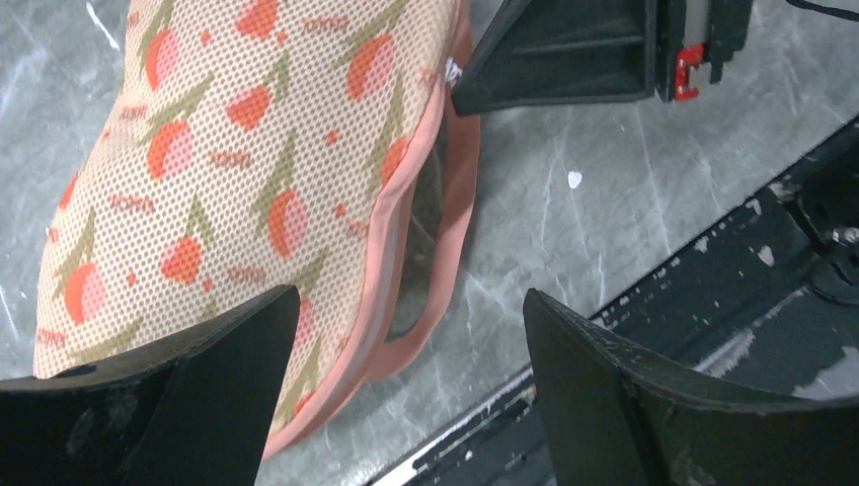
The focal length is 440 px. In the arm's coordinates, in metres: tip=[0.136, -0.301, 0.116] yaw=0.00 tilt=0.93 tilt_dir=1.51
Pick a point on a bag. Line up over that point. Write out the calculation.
Bag: at (240, 192)
Going straight down, the gripper lands at: (404, 283)
Error right in the picture ≈ -0.075 m
Error up in the picture ≈ 0.042 m
Picture right, in the arm's axes = (cos(yaw), sin(yaw)) = (cos(0.00), sin(0.00)) = (1.000, 0.000)
Picture up, in the arm's axes = (-sin(yaw), cos(yaw)) = (0.000, 1.000)
Move = error right × picture right + error up × picture up = -0.075 × (1.000, 0.000) + 0.042 × (0.000, 1.000) = (-0.075, 0.042) m
Target = tip + move = (0.136, -0.301) + (-0.075, 0.042) = (0.061, -0.259) m
Length of the move = √((-0.075)² + 0.042²) = 0.086 m
Lined up before moving (within 0.02 m)? 0.086 ≥ 0.02, so no
